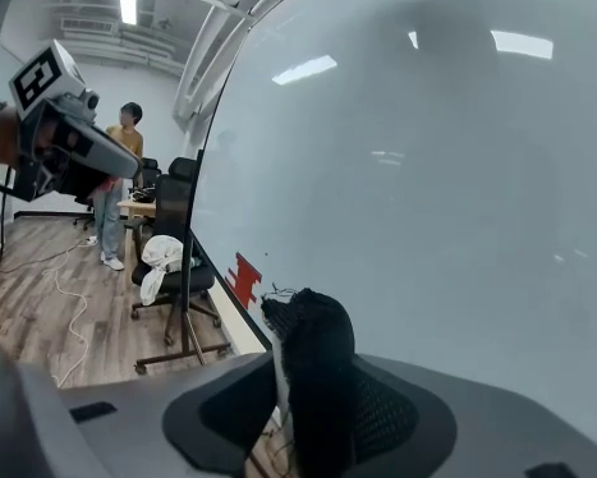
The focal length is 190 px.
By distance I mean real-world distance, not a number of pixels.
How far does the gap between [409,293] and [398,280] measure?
0.01m

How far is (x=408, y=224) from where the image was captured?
14.5 cm

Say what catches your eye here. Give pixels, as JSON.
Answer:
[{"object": "whiteboard", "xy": [492, 171]}, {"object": "eraser", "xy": [313, 382]}]

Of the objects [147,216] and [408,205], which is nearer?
[408,205]

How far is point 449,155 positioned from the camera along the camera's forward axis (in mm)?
123

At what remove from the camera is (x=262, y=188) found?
1.056 ft

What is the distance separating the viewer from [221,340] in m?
1.23

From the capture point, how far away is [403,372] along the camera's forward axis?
0.198 feet

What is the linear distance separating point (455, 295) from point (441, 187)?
8.4 cm

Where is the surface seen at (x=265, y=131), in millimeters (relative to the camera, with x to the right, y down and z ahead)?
(-63, -201, 339)

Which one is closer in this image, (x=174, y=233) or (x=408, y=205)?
(x=408, y=205)

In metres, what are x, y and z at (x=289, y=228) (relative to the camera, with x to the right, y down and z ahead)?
(-0.012, -0.015, 0.259)

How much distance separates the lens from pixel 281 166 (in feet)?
0.94

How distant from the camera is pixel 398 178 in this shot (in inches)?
6.08

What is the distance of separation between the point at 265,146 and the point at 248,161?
59 millimetres

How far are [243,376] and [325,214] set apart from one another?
179 mm

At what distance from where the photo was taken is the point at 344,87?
0.680 feet
